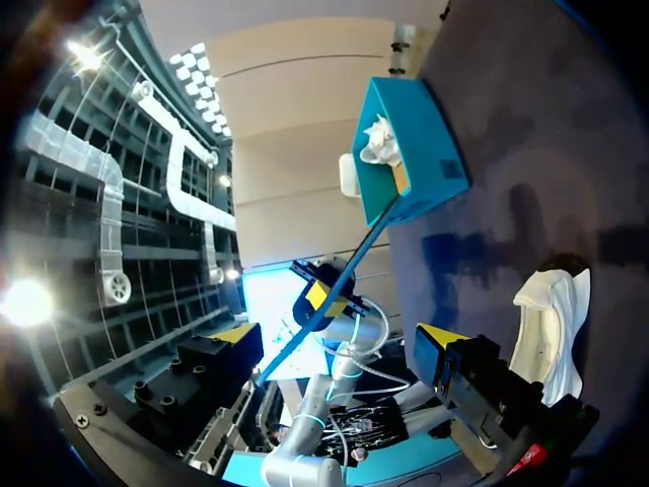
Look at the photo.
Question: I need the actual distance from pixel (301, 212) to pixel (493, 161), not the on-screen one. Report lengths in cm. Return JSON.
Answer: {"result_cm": 185.6}

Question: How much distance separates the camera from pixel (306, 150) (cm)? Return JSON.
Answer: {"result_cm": 202.7}

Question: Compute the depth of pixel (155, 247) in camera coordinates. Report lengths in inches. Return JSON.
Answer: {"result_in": 126.3}

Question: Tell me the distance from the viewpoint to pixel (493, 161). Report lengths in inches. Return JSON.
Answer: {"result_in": 10.8}

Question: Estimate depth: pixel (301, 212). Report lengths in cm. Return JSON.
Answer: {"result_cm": 201.1}

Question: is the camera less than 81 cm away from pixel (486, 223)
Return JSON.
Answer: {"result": true}

